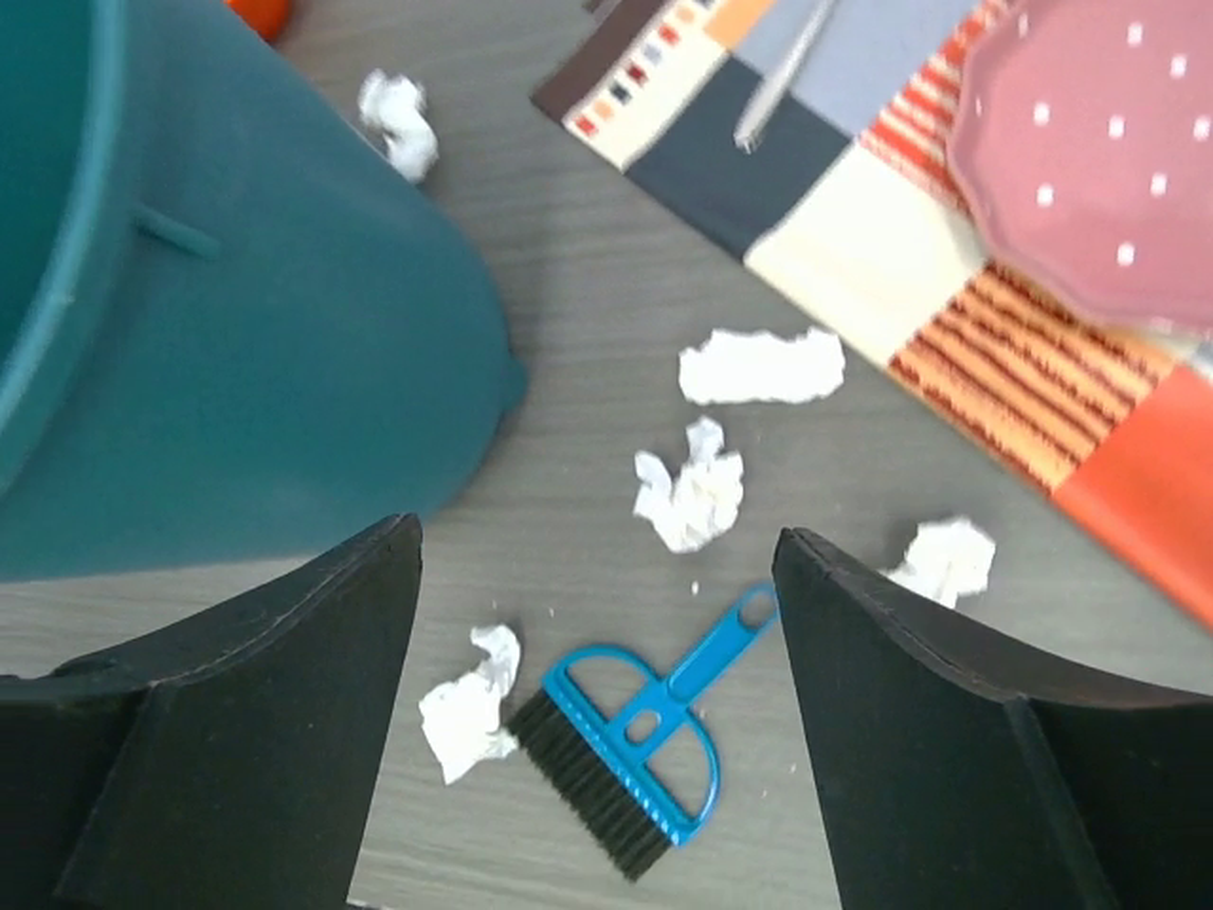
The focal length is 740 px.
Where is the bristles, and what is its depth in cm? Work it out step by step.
Position in the image: (592, 785)
Opposite edges: (523, 708), (651, 863)
Span in the image = sqrt((651 - 523)^2 + (863 - 708)^2) = 201 px
Real span ≈ 9.9 cm
Distance from the camera = focal length * real span / span in the image = 740 * 9.9 / 201 = 36.4 cm
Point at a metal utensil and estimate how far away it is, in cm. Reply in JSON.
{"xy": [776, 86], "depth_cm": 39.6}
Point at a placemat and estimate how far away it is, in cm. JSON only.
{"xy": [863, 251], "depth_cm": 37.1}
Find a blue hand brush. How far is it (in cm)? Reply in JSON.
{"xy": [633, 728], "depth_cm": 37.9}
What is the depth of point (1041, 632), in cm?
32.8
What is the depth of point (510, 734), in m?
0.397
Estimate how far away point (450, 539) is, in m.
0.427
